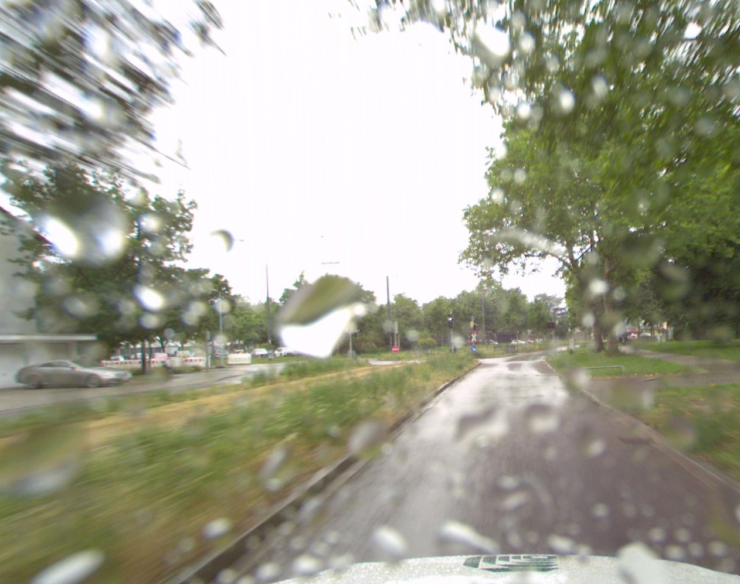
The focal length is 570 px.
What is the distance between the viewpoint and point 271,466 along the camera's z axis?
6019 millimetres

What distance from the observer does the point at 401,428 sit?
10409 millimetres

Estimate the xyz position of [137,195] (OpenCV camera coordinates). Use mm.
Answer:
(-1626, -681, 4812)

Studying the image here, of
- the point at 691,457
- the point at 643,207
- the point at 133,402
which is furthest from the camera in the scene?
the point at 133,402

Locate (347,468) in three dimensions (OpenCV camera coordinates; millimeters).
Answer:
(-218, 2128, 7042)

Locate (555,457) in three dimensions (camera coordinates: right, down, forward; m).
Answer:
(2.37, 2.09, 6.81)

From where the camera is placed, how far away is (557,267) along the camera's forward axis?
35.0 metres

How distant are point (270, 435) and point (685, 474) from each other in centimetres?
510

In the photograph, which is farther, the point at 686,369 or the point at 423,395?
the point at 686,369

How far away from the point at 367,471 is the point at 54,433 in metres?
8.65

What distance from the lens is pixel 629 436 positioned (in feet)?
26.6

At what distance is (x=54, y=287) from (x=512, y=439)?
34062 mm

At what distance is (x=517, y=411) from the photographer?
1146cm

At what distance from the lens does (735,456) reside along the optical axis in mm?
5659

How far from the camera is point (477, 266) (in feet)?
116

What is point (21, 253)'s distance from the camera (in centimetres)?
4148

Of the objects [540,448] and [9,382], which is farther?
[9,382]

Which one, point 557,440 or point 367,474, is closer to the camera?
point 367,474

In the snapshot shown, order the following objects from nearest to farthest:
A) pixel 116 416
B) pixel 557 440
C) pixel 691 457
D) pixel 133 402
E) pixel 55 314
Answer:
1. pixel 691 457
2. pixel 557 440
3. pixel 116 416
4. pixel 133 402
5. pixel 55 314

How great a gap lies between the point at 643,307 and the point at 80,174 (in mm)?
79217

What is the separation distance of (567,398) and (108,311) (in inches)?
1182

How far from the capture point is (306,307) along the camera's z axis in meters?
67.4

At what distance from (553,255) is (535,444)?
28.8 meters
